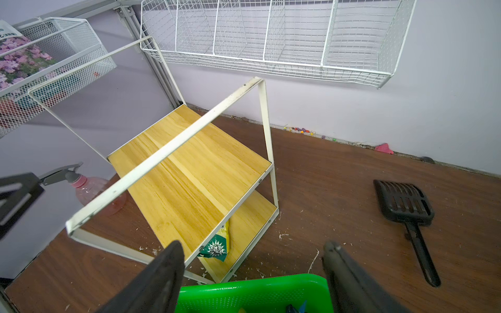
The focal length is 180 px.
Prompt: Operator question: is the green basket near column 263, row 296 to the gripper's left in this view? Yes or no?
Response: No

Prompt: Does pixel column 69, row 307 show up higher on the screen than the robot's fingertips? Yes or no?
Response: No

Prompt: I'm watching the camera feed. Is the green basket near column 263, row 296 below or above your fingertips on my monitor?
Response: Below

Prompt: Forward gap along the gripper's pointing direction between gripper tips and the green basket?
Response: 0.110 m

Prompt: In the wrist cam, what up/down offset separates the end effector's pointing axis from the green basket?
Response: Down 0.263 m

